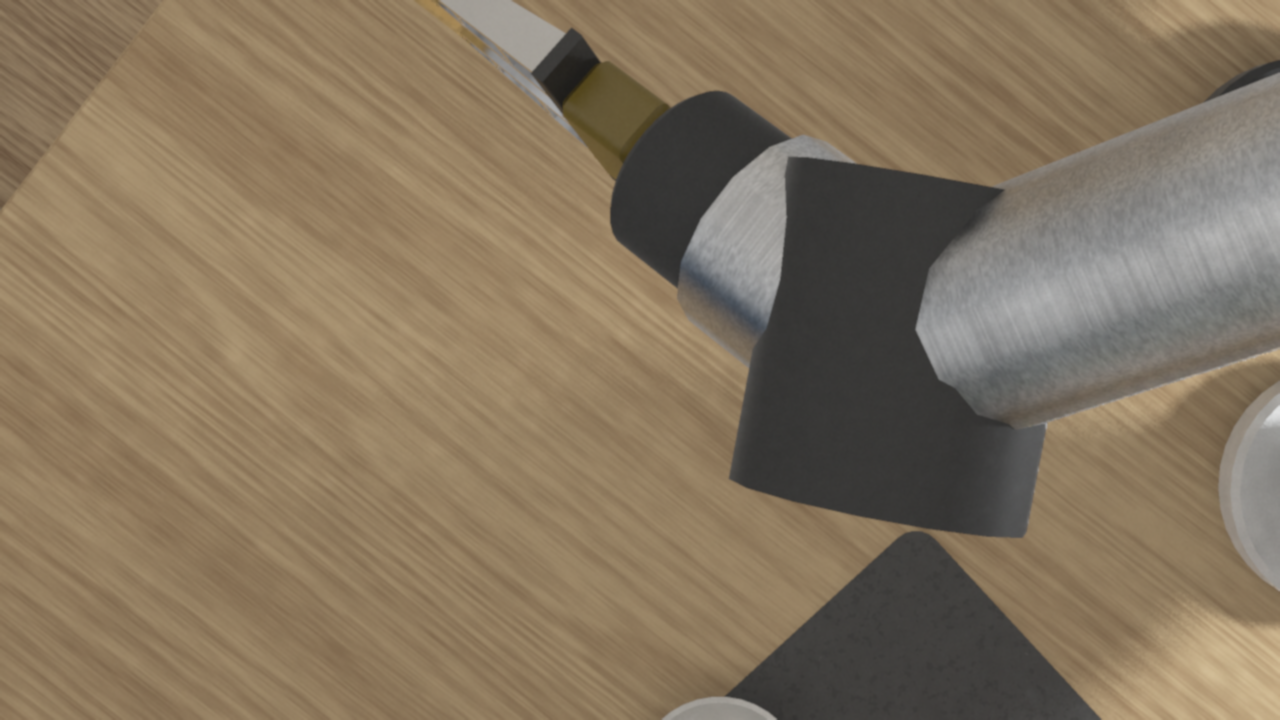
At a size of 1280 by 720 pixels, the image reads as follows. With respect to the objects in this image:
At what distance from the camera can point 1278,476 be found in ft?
4.168

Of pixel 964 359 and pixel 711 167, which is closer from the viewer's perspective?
pixel 964 359

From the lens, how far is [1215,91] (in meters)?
1.289

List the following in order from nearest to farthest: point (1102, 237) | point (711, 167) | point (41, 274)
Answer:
point (1102, 237)
point (711, 167)
point (41, 274)

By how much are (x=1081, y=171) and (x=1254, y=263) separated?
0.221ft

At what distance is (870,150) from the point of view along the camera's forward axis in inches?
51.11

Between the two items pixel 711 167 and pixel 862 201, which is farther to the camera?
pixel 711 167

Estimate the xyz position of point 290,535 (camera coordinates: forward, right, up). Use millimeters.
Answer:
(1309, -183, -92)

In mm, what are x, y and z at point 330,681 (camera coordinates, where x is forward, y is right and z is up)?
(1313, -162, -169)

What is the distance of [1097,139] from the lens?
1298 mm

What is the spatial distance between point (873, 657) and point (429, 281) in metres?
0.304

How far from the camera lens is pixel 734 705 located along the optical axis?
1292 mm

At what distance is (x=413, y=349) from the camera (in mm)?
1304

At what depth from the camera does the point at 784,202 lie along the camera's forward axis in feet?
2.678

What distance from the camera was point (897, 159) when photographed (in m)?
1.298

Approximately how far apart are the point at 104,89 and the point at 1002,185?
653 mm

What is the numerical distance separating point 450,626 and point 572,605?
6.5cm

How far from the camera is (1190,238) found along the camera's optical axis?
0.713 metres

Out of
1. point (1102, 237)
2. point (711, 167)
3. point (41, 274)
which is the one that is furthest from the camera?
point (41, 274)

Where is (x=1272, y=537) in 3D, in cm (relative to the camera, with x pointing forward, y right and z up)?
(127.2, 32.1, -9.0)

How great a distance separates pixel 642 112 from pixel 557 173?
17.60 inches

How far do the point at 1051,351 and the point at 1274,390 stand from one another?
1.872 ft

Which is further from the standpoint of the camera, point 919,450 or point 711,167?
point 711,167
